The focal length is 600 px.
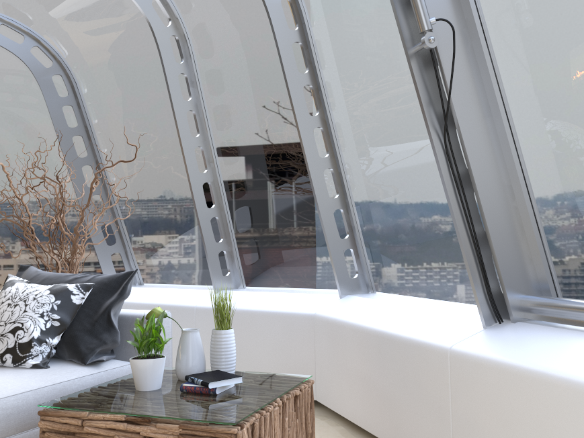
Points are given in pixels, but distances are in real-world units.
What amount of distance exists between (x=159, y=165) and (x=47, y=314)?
7.17 feet

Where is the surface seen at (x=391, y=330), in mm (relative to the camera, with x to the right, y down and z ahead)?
(519, 580, 3111)

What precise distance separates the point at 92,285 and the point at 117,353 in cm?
48

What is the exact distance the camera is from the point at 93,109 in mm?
5694

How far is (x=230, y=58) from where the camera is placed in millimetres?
4566

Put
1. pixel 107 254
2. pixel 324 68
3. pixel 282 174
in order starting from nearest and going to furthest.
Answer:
pixel 324 68 < pixel 282 174 < pixel 107 254

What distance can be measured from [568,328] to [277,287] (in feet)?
9.29

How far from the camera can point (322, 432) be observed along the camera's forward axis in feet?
11.5

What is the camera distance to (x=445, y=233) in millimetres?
3298

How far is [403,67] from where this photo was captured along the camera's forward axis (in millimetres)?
3204

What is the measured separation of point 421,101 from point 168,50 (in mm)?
2658

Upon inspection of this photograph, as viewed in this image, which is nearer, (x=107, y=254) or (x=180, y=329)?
(x=180, y=329)

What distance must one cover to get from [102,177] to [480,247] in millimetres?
4199

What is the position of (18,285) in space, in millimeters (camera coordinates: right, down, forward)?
(-1648, 398, 3641)

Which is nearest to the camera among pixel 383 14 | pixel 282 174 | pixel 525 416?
pixel 525 416

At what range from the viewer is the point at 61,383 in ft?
10.3

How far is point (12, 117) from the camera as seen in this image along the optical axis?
5.48 metres

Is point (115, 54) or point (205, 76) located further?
point (115, 54)

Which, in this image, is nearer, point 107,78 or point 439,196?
point 439,196

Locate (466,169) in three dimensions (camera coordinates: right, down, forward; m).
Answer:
(0.79, -0.22, 2.67)

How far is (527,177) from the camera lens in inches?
103

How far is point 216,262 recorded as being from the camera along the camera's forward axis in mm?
4964

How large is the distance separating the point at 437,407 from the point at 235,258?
271 cm
